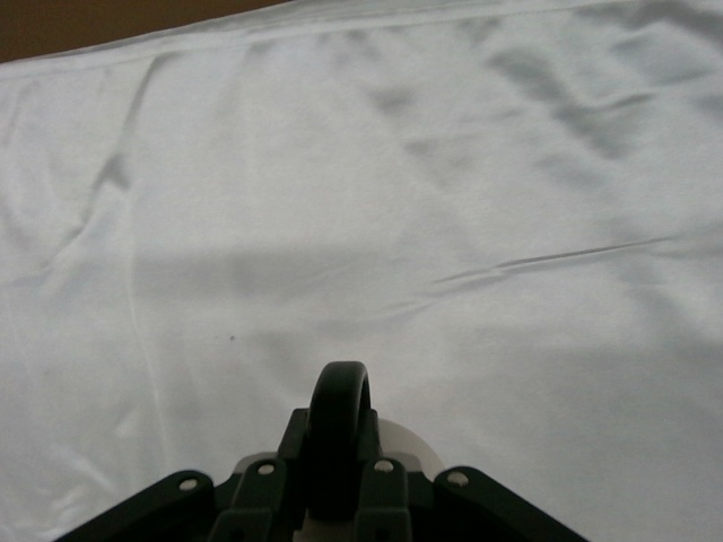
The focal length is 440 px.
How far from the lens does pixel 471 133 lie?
25.6 centimetres

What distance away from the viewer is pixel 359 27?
26.1 centimetres

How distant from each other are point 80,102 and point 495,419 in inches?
13.69

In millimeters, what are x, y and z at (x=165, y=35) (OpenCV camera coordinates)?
(-130, -155, 283)

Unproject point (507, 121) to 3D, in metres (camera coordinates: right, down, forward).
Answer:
(0.083, -0.088, 0.252)

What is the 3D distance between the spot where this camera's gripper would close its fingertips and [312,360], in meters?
0.125

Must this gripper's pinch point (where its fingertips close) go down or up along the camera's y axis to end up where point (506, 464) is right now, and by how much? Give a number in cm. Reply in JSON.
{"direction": "down", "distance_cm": 6.0}

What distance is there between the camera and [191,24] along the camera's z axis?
28.0 centimetres

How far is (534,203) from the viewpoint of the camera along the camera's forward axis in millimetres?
254

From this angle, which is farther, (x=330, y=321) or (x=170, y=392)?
(x=170, y=392)

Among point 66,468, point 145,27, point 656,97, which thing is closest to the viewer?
point 656,97

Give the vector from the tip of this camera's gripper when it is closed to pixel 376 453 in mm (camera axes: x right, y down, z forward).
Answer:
(15, -7, -36)

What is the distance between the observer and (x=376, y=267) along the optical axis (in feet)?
0.896

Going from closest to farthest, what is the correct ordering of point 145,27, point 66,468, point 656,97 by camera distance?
point 656,97
point 145,27
point 66,468

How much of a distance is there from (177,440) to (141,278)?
0.119 metres

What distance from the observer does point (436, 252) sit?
0.873 feet

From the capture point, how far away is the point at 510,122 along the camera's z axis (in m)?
0.252

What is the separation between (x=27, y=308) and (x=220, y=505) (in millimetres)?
310

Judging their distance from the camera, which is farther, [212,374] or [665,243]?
[212,374]

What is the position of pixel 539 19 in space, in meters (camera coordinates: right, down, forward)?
(0.099, -0.143, 0.244)

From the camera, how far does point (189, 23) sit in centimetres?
28.0

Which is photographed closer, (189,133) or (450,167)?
(450,167)

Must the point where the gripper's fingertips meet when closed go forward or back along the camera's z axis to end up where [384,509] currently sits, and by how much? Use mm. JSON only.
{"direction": "back", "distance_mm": 72}

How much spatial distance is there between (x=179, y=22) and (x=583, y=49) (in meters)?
0.248

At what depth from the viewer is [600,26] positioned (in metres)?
0.239

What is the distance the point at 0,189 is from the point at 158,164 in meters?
0.131
